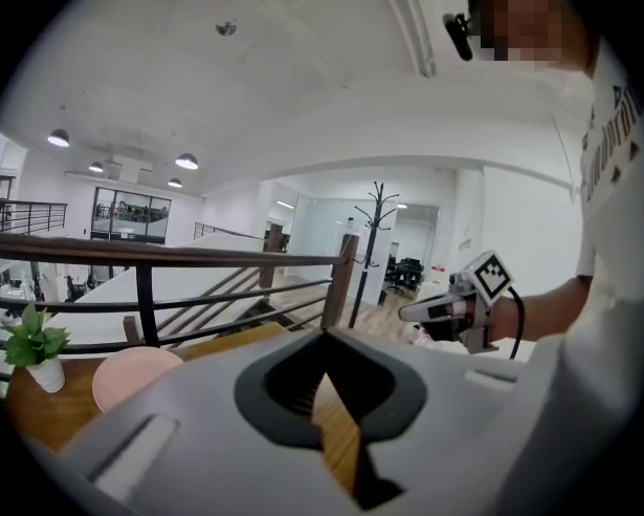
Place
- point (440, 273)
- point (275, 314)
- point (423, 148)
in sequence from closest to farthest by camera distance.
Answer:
point (275, 314), point (423, 148), point (440, 273)

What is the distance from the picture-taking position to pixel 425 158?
1.212 m

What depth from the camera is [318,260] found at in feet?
4.054

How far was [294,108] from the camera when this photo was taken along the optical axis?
214.3 cm

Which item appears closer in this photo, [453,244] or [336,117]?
[336,117]

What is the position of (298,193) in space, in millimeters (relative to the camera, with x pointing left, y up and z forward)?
(625, 1753, 4047)

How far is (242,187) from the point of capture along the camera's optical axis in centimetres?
353.2

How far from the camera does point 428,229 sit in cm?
485.3

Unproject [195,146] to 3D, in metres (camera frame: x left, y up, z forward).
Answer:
(3.492, 3.051, 3.038)

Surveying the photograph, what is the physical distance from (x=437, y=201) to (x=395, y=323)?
249.4cm

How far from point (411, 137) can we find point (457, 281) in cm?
174.7

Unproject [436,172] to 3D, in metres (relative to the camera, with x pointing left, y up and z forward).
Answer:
(-2.342, 1.736, 2.553)

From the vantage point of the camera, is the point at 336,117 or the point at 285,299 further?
the point at 285,299

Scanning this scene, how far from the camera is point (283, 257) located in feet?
2.990

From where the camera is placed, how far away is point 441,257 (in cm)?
250.5

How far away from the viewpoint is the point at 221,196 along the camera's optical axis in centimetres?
426.9

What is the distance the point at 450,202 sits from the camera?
2.478 meters

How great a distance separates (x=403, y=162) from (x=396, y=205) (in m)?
1.920

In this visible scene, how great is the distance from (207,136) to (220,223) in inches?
95.97

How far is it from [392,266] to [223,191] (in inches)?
238.66

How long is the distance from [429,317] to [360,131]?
209.5 cm

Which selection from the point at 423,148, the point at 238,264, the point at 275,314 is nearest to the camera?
the point at 238,264

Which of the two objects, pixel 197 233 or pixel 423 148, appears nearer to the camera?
pixel 423 148
